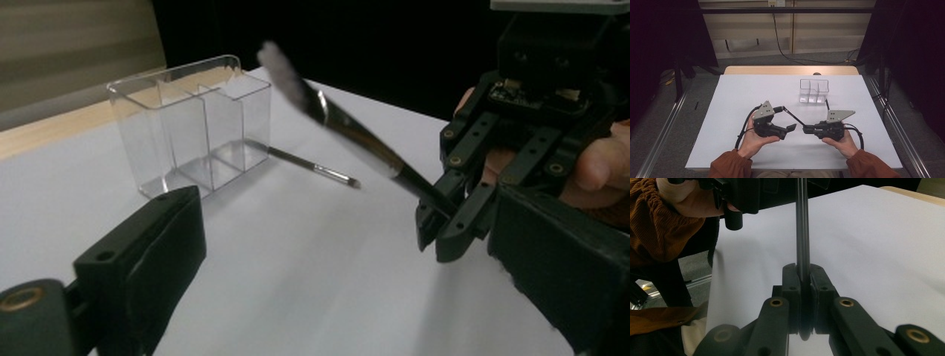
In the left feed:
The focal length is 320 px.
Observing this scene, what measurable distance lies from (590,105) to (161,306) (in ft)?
0.76

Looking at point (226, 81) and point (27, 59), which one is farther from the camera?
point (27, 59)

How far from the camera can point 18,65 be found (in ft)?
3.66

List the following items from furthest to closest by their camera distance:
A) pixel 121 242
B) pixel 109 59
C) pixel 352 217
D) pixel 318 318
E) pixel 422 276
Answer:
pixel 109 59
pixel 352 217
pixel 422 276
pixel 318 318
pixel 121 242

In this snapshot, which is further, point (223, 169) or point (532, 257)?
point (223, 169)

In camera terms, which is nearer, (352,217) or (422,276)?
(422,276)

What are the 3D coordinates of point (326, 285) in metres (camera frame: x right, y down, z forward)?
(0.008, 0.079, 0.239)

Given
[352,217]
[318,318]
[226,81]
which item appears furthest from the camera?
[226,81]

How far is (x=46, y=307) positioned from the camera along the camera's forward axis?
5.4 centimetres

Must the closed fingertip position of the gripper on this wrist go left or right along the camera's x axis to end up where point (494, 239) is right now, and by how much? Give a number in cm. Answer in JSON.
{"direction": "right", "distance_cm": 4.1}

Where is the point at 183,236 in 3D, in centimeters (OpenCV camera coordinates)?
(-3.3, 1.5, 8.1)

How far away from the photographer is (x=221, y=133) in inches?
11.08

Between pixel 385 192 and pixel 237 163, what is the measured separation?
0.505 ft

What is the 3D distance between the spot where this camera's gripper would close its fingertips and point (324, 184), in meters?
0.22

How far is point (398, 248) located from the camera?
0.28 meters

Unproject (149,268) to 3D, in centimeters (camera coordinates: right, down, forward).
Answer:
(-3.4, 1.9, 6.6)

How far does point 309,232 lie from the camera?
27.9cm

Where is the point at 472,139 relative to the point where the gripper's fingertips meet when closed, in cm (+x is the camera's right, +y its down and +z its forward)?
(8.9, -3.2, 8.7)

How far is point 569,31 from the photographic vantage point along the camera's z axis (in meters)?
0.17

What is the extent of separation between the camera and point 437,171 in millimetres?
378

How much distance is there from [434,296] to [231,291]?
15.0cm

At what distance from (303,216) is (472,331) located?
0.519 ft

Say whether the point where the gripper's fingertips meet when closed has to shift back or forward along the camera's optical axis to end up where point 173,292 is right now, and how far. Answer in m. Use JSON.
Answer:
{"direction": "back", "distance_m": 0.037}

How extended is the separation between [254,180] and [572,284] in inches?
11.29

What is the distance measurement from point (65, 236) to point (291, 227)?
17.6cm

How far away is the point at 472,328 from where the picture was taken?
223mm

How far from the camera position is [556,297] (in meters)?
0.07
